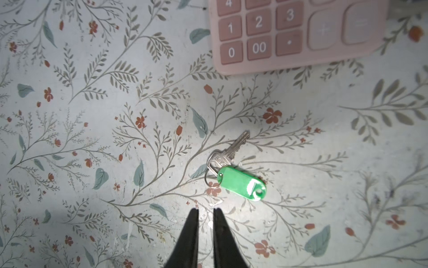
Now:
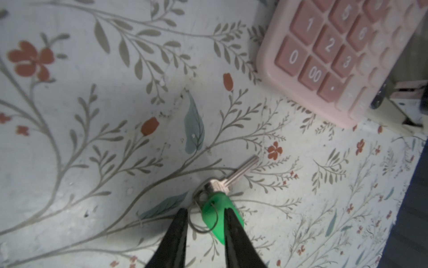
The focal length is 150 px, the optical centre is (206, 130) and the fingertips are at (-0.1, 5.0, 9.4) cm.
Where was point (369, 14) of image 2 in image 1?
out of view
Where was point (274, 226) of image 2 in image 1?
[314, 186]
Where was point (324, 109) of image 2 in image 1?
[301, 59]
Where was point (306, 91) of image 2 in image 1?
[264, 61]
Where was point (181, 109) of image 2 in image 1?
[189, 116]
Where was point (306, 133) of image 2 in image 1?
[306, 86]
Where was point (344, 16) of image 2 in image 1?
out of view
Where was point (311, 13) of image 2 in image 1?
[228, 22]
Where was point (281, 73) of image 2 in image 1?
[231, 65]
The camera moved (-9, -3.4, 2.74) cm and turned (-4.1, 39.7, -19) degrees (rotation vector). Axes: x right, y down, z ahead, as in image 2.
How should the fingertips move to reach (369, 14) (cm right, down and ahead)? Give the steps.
In image 1: out of view, so can't triangulate
Estimated depth ≈ 9.3 cm
Right of the camera ≈ 10.2 cm
Down from the camera ≈ -6.8 cm
From the fingertips = (right, down, depth) - fingertips = (10.2, -6.8, 9.3) - (-0.1, 5.0, 9.4) = (10.3, -11.8, -0.1) cm
Between the fingers? no
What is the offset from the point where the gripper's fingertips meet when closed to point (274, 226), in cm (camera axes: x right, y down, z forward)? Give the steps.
In image 1: (314, 186)
Lens distortion: small
With the camera's turn undone = (314, 186) rotated by (4.1, -39.7, 19) degrees = (179, 177)
Shift in x = 179 - 274 = -95 px
Pixels from centre = 179 - 206 = -27 px
Depth = (focal length · move right - pixels from centre · move ahead) / shift = (150 · (-9) - (-27) · 2.74) / (-95) = (-1350 - (-73.98)) / (-95) = -1276.02 / (-95) = 13.4 cm
Right of the camera ≈ 6.2 cm
Down from the camera ≈ 8.0 cm
From the fingertips = (right, down, depth) - fingertips = (6.2, 8.0, 13.4) - (-0.1, 5.0, 9.4) = (6.3, 3.0, 4.0) cm
Between the fingers? no
